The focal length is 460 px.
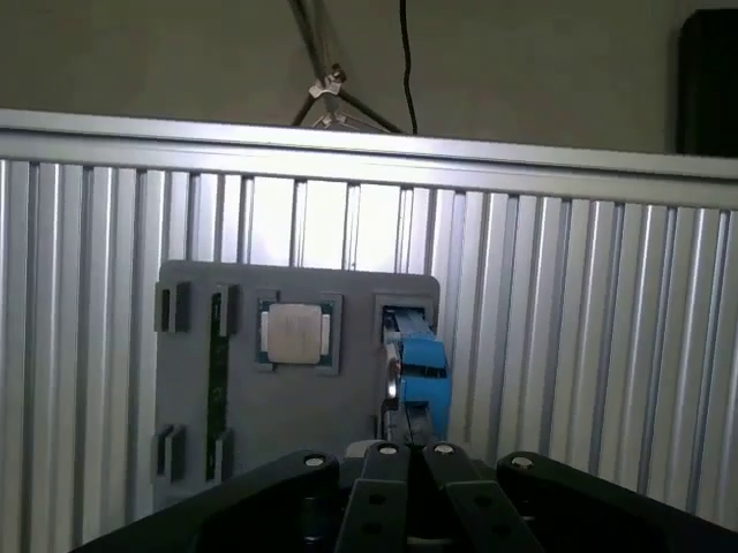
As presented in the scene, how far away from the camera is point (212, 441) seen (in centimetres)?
31.7

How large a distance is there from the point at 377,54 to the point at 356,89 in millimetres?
96

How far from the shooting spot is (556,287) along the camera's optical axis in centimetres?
34.4

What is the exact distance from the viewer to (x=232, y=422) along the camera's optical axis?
33.7 centimetres

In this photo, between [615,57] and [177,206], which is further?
[615,57]

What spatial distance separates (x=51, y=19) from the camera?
3.606 feet

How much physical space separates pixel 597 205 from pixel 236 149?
0.893ft

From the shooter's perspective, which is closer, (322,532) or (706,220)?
(322,532)

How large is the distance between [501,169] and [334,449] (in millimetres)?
242

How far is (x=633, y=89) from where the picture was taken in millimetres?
1103

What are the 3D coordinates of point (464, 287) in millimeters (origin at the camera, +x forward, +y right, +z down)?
(340, 71, 3)

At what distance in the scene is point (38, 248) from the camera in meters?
0.338

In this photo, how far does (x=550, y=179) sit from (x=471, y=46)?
36.01 inches

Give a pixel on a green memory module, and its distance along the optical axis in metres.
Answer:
[217, 380], 0.319 metres

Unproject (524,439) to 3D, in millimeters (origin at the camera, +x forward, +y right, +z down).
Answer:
(344, 118, 119)

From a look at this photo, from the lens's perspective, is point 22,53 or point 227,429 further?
point 22,53

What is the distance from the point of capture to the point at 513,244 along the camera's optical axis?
1.119ft

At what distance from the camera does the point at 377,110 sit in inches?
42.88
